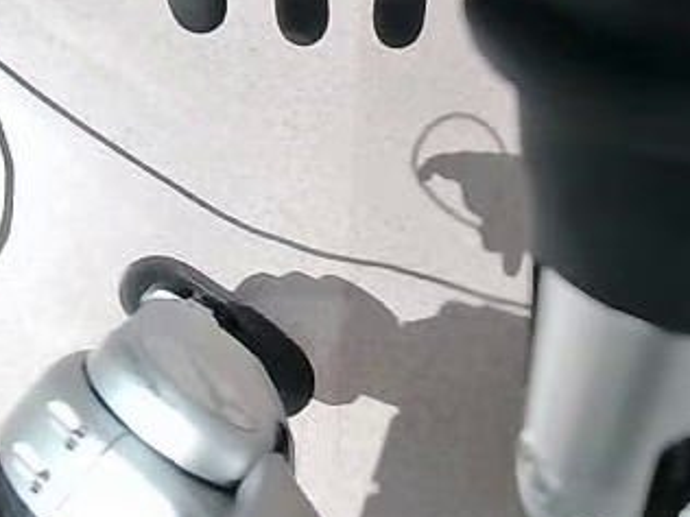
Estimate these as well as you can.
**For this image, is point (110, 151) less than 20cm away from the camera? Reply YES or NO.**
NO

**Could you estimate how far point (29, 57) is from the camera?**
52.2cm

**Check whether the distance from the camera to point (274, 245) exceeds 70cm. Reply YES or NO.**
NO

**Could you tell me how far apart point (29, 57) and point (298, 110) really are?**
21.8cm

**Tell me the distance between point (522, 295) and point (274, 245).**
24.0cm

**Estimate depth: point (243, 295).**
58.0cm

